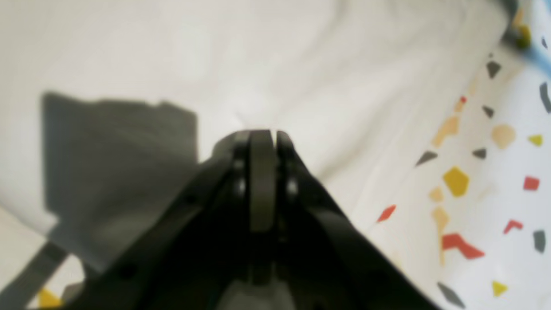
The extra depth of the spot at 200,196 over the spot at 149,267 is 0.024 m.
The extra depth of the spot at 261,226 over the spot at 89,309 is 0.049 m.
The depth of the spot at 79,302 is 0.052 m.
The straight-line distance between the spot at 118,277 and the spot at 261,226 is 0.049 m.
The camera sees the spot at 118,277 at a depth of 0.058 m.
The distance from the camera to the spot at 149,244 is 0.067 m.
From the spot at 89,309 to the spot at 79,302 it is 0.003 m.
